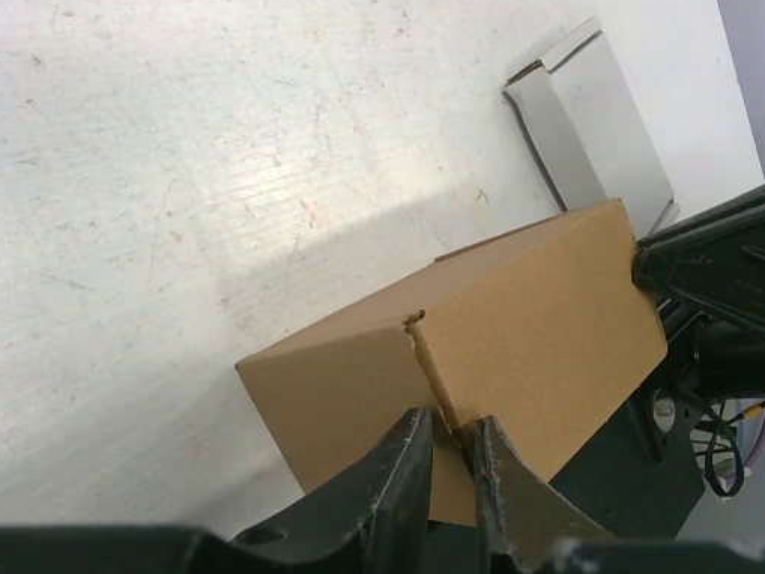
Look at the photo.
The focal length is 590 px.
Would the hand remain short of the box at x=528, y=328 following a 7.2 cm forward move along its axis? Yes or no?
No.
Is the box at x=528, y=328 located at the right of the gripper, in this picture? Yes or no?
Yes.
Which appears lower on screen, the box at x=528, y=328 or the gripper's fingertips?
The gripper's fingertips.
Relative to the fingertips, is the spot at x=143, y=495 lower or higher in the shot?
Lower.
